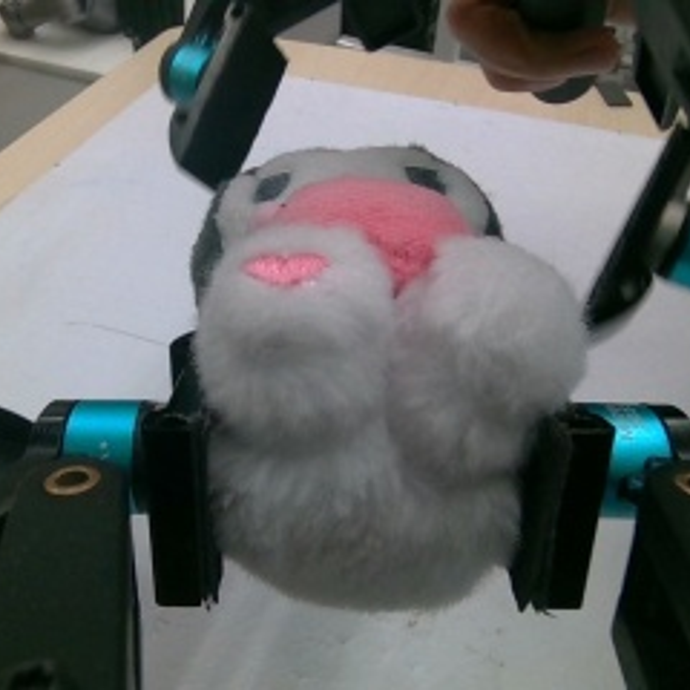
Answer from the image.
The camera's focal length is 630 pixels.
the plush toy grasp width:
4 cm
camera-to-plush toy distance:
7 cm
